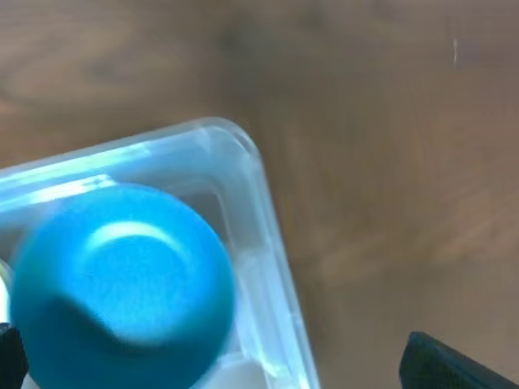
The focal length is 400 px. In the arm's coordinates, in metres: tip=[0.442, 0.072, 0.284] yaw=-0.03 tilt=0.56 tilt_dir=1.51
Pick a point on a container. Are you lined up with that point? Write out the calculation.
Container: at (195, 159)
Spot straight below the gripper: (201, 297)
Gap right in the image ~ -0.006 m
Gap up in the image ~ 0.108 m
Image right, in the arm's axes = (cos(yaw), sin(yaw)) = (cos(-0.03), sin(-0.03)) = (1.000, -0.030)
Image up, in the arm's axes = (-sin(yaw), cos(yaw)) = (0.030, 1.000)
Move = gap right * image right + gap up * image up = -0.006 * (1.000, -0.030) + 0.108 * (0.030, 1.000) = (-0.003, 0.108) m
Target = tip + move = (0.442, 0.072) + (-0.003, 0.108) = (0.439, 0.180) m
Length of the move = sqrt((-0.003)**2 + 0.108**2) = 0.108 m
Lined up (within 0.02 m)? 0.108 >= 0.02, so no
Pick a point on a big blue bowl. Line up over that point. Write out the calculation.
Big blue bowl: at (122, 287)
Spot straight below the gripper: (201, 297)
Gap right in the image ~ -0.066 m
Gap up in the image ~ 0.007 m
Image right, in the arm's axes = (cos(yaw), sin(yaw)) = (cos(-0.03), sin(-0.03)) = (1.000, -0.030)
Image up, in the arm's axes = (-sin(yaw), cos(yaw)) = (0.030, 1.000)
Move = gap right * image right + gap up * image up = -0.066 * (1.000, -0.030) + 0.007 * (0.030, 1.000) = (-0.066, 0.009) m
Target = tip + move = (0.442, 0.072) + (-0.066, 0.009) = (0.376, 0.081) m
Length of the move = sqrt((-0.066)**2 + 0.009**2) = 0.067 m
Lined up before the move (within 0.02 m)? 0.067 >= 0.02, so no
